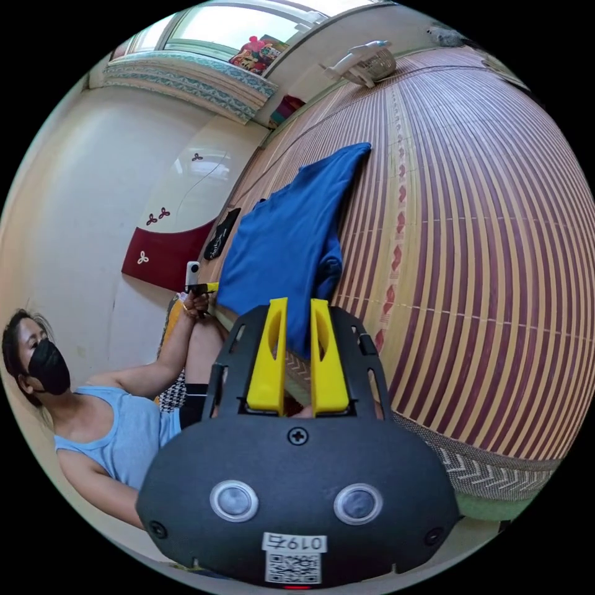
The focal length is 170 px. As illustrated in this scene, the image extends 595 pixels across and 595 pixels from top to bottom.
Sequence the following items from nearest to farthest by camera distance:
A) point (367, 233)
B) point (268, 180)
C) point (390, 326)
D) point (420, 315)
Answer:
point (420, 315) < point (390, 326) < point (367, 233) < point (268, 180)

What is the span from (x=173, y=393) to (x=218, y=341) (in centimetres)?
58.2

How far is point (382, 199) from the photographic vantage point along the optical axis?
205 mm

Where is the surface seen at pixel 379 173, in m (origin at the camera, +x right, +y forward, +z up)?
(0.134, 0.219, 0.205)

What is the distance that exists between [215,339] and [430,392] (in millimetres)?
927

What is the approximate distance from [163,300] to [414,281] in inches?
70.38

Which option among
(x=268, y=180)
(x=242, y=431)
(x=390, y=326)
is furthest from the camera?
(x=268, y=180)

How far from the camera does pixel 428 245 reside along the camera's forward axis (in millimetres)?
143

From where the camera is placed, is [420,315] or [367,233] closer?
[420,315]

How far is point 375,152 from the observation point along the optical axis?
233 mm

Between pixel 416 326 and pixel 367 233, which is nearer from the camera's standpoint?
pixel 416 326

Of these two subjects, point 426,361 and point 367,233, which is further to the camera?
point 367,233

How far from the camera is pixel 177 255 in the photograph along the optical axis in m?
1.31

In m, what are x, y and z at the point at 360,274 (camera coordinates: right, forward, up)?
(0.081, 0.210, 0.033)

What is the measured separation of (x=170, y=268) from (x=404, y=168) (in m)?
1.70

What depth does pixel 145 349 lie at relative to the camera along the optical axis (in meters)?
1.25

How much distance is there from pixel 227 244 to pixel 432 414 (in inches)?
42.98

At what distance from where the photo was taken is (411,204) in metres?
0.17

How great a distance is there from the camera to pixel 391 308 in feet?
0.54

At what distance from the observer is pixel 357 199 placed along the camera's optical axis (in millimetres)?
248

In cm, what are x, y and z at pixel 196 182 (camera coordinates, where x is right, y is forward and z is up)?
(-97.8, 130.0, 115.7)

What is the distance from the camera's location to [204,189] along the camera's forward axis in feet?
4.42

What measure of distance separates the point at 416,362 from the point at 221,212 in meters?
1.78
